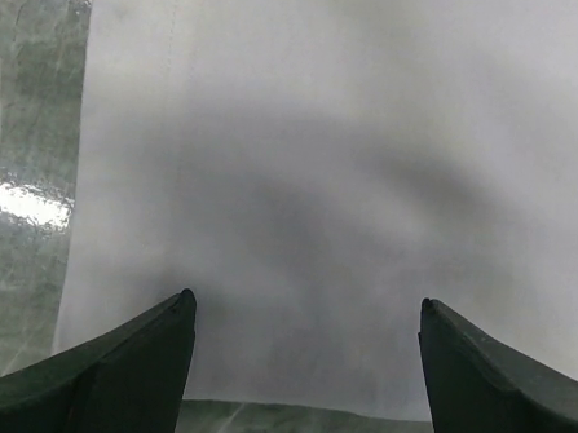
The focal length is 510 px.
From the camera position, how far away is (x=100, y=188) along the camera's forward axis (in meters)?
0.145

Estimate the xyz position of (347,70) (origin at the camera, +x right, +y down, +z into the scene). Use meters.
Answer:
(0.017, -0.042, 0.148)

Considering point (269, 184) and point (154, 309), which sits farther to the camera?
point (269, 184)

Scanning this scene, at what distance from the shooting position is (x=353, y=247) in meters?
0.160

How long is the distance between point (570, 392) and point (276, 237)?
96mm

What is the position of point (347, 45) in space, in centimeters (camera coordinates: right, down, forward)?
(1.7, -4.9, 14.6)

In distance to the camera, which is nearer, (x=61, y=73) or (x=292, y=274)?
(x=61, y=73)

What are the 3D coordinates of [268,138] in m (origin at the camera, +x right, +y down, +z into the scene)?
(-0.006, -0.022, 0.149)

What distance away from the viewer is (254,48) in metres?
0.143

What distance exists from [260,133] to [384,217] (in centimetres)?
4.7

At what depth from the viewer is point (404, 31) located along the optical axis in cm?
14.8

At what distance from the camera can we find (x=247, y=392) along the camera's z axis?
165mm

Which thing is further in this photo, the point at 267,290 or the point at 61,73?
the point at 267,290

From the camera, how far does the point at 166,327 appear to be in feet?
0.408

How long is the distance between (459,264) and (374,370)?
0.047 meters

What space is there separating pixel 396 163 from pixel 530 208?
5.2 cm

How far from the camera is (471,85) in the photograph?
154 millimetres

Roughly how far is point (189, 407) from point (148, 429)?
5.3 centimetres

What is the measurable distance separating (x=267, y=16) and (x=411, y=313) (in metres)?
0.103

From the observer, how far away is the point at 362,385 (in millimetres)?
171

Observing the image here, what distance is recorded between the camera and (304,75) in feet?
0.480
